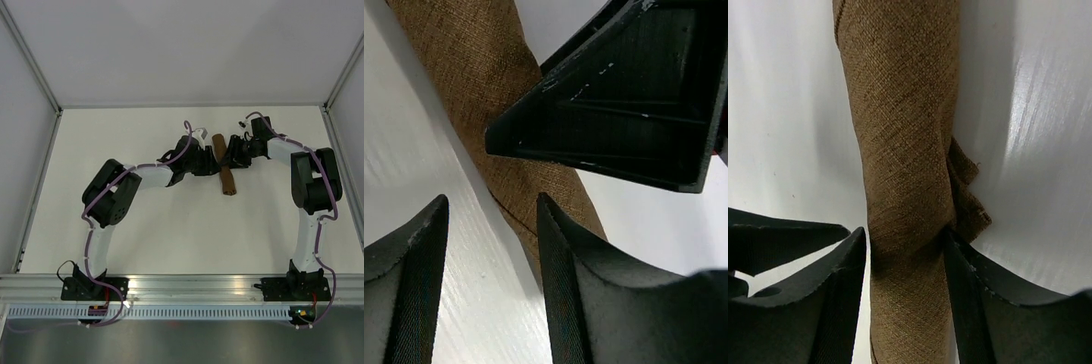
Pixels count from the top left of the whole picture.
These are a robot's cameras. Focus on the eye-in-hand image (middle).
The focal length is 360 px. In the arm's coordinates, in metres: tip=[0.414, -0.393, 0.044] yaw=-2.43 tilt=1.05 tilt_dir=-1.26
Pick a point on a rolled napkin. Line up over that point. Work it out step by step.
Rolled napkin: at (460, 17)
Spot straight below the gripper: (455, 197)
Gap right in the picture ~ -0.011 m
Gap up in the picture ~ 0.076 m
Picture right, in the arm's axes = (cos(yaw), sin(yaw)) = (cos(-2.43), sin(-2.43)) = (-0.757, -0.653)
Picture up, in the arm's axes = (-sin(yaw), cos(yaw)) = (0.653, -0.757)
Move = gap right * picture right + gap up * picture up = -0.011 * (-0.757, -0.653) + 0.076 * (0.653, -0.757) = (0.058, -0.050) m
New position = tip + move = (0.414, -0.393) + (0.058, -0.050) = (0.472, -0.443) m
Distance to move = sqrt(0.058**2 + (-0.050)**2) = 0.077 m
Lined up to begin with (within 0.02 m)? 0.077 >= 0.02, so no
